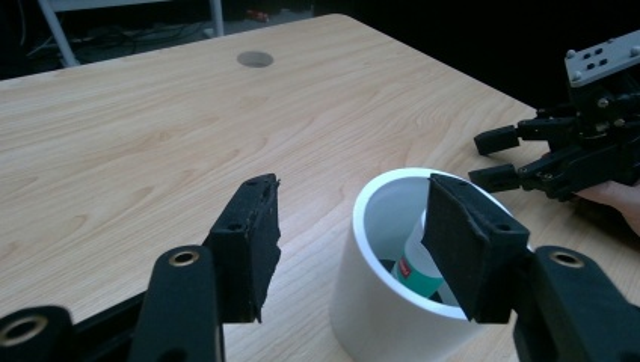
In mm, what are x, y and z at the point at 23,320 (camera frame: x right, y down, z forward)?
(-48, 23, 53)

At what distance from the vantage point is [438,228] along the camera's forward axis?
0.305 feet

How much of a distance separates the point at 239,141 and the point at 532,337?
29.8 centimetres

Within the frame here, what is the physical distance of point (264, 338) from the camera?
20.1cm

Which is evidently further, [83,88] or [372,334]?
[83,88]

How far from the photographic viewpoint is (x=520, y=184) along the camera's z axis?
28.6 centimetres

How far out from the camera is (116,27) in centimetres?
172.6

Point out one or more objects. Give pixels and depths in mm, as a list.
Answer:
- small bottle [421, 261]: 155 mm

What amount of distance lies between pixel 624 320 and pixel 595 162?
0.847 ft

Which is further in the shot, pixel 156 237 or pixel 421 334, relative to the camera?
pixel 156 237

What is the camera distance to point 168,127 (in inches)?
12.96

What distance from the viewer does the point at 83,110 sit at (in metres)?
0.331

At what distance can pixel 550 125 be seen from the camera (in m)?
0.301

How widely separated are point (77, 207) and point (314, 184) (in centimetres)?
18.9

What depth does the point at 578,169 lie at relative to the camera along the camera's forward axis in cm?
25.1

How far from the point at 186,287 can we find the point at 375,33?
1.944ft

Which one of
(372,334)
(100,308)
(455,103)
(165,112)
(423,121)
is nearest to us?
(372,334)

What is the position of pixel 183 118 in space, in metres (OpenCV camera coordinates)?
(-0.142, -0.065, 0.342)
